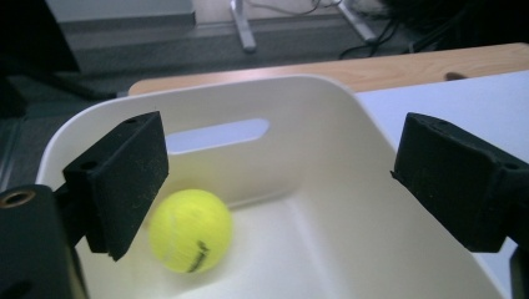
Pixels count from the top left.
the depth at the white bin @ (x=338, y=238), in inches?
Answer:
9.0 inches
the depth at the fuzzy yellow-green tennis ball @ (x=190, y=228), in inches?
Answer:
7.8 inches
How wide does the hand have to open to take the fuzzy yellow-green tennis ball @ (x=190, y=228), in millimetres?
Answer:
62 millimetres
